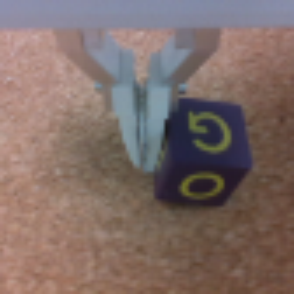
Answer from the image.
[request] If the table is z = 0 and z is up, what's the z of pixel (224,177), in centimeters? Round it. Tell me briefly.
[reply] Relative to the table, the height of pixel (224,177) is 2 centimetres.
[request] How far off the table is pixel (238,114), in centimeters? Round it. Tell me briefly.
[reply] Measured up from the table, pixel (238,114) is at 4 centimetres.
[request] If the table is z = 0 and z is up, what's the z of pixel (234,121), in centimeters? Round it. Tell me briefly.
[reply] Measured up from the table, pixel (234,121) is at 4 centimetres.
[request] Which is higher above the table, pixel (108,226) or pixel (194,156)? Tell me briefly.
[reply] Of pixel (108,226) and pixel (194,156), pixel (194,156) is higher.
